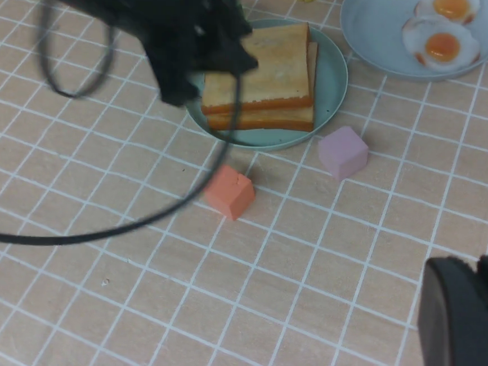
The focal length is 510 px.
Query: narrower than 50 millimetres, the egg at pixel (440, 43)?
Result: no
